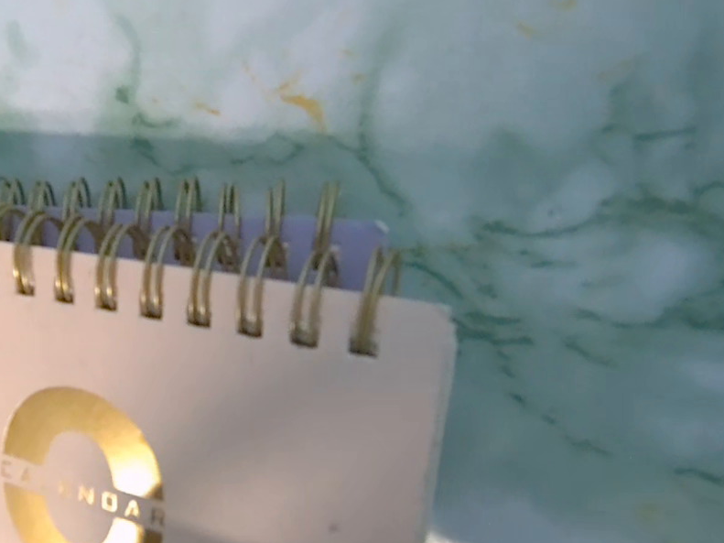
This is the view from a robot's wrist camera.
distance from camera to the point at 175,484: 0.097 meters
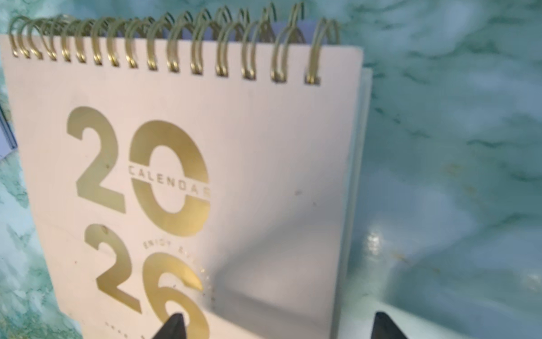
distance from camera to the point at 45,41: 0.106 meters
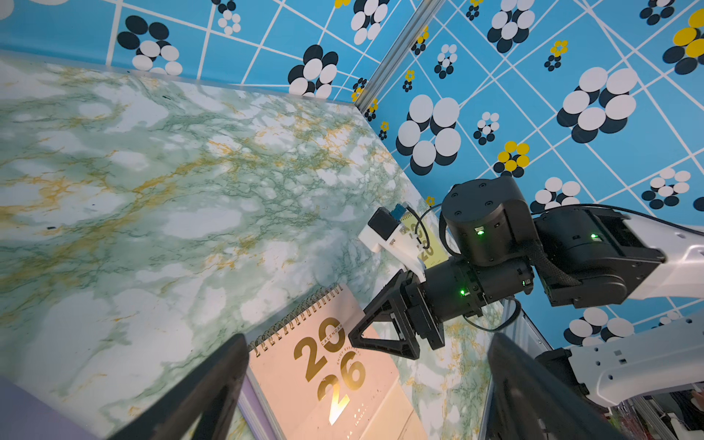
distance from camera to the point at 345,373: 0.287 meters
